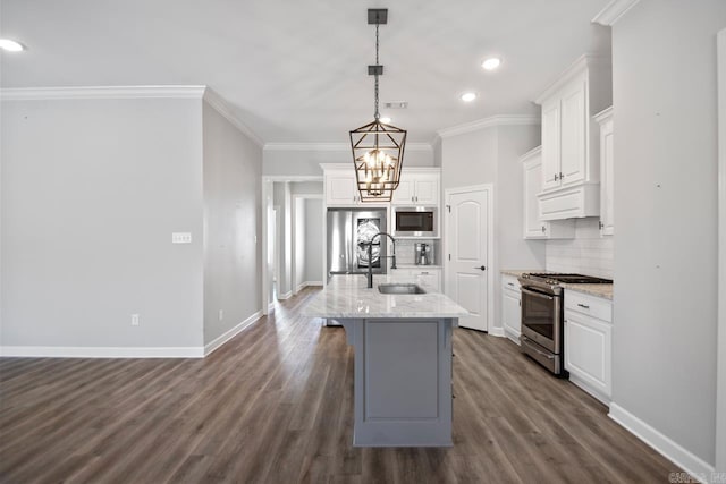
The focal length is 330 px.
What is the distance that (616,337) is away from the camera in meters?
2.28

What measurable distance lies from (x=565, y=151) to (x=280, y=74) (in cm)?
288

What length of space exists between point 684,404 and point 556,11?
261 cm

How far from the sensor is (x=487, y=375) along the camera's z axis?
10.00 ft

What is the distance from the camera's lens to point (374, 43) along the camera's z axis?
269 centimetres

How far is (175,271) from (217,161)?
1357 millimetres

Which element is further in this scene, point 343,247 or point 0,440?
point 343,247

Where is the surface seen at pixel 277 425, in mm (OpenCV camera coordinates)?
(-581, 1247, 2230)

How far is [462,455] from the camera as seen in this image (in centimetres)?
191

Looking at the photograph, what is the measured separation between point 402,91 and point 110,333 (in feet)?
13.5

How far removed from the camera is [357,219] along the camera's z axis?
5.00 m

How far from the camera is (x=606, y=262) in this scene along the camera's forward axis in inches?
124

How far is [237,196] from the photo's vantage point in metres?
4.49

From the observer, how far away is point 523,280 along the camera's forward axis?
11.6ft

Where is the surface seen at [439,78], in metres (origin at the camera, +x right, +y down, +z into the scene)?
(0.77, -1.64, 3.30)

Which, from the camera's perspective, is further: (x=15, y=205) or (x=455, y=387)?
(x=15, y=205)

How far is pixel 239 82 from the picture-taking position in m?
3.39

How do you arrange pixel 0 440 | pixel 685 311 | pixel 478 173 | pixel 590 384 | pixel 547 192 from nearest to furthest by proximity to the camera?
pixel 685 311
pixel 0 440
pixel 590 384
pixel 547 192
pixel 478 173

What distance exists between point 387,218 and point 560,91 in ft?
8.62

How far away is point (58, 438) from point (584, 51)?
16.0 ft

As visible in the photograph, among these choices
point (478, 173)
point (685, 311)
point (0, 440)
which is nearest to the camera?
point (685, 311)

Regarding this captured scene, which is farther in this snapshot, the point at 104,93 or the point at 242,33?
the point at 104,93

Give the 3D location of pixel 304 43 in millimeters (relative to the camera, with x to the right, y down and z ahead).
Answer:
(-480, -1633, 2703)
